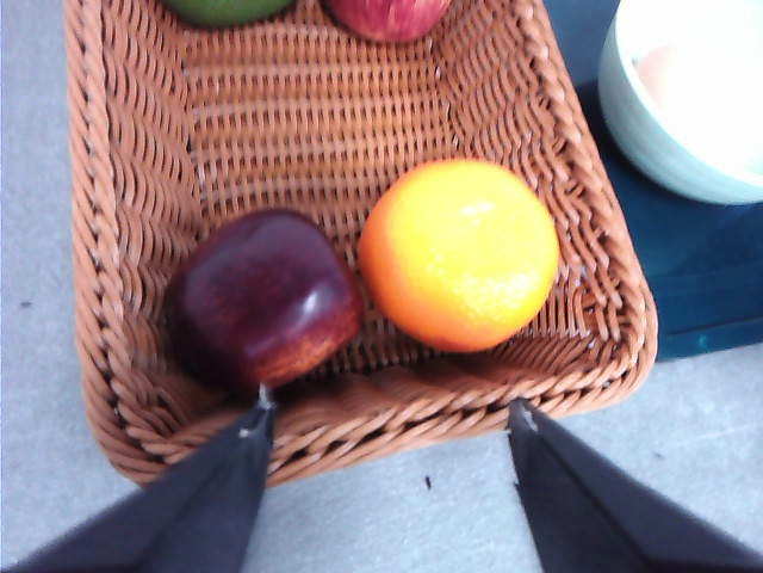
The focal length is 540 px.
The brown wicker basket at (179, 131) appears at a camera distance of 24 centimeters.
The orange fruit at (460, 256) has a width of 7 centimeters.
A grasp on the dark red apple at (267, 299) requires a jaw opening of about 6 centimeters.
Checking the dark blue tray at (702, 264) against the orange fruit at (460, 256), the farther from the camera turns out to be the dark blue tray.
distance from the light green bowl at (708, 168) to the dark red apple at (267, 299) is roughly 21 centimeters
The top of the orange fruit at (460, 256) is 7 centimeters above the tabletop.
